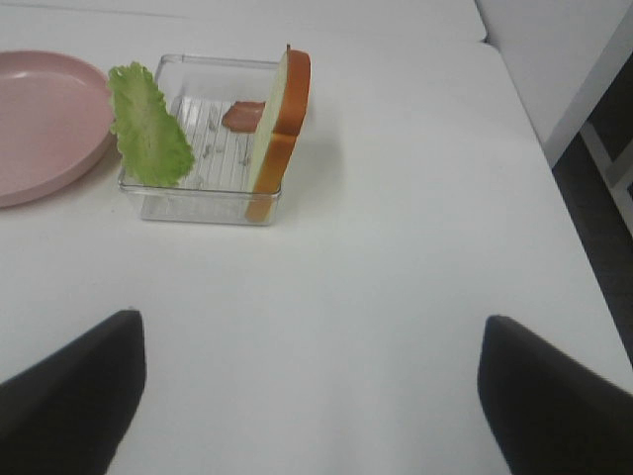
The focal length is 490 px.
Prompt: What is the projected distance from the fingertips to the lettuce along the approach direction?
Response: 35.0 cm

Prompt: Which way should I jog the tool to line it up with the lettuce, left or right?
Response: Left

